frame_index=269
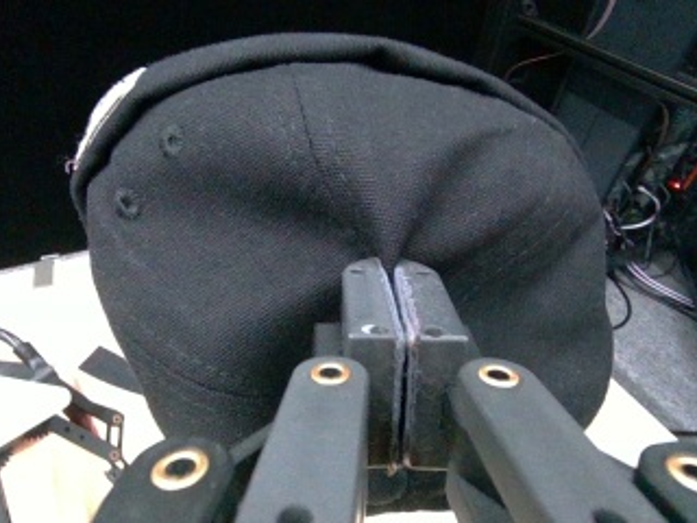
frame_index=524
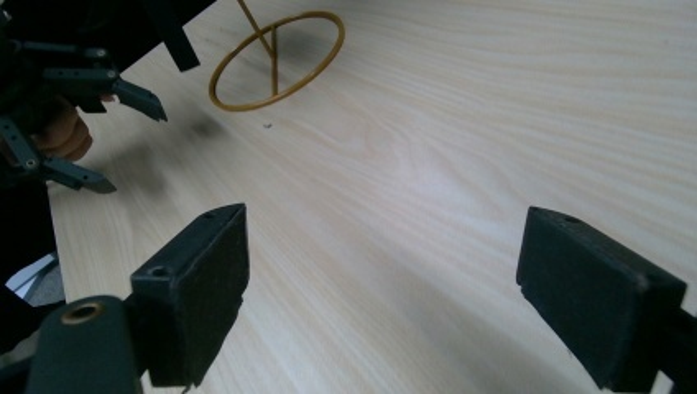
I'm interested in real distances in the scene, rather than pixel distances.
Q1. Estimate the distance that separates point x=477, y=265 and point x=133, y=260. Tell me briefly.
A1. Around 25.4 cm, point to point.

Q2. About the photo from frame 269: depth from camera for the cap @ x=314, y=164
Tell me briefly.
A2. Roughly 10.3 cm from the viewpoint.

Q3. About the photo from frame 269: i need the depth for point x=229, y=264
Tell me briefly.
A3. It's roughly 11.3 cm from the lens.

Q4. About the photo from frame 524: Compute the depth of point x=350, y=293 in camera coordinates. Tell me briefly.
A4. Roughly 19.2 cm.

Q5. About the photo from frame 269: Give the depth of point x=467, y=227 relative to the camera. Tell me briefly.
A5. Approximately 11.9 cm.

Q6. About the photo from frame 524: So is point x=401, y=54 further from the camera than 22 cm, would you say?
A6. yes

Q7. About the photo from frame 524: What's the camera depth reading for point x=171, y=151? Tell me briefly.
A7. Approximately 35.5 cm.

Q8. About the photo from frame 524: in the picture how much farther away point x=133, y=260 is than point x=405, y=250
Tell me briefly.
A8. I'd say 8.3 cm.

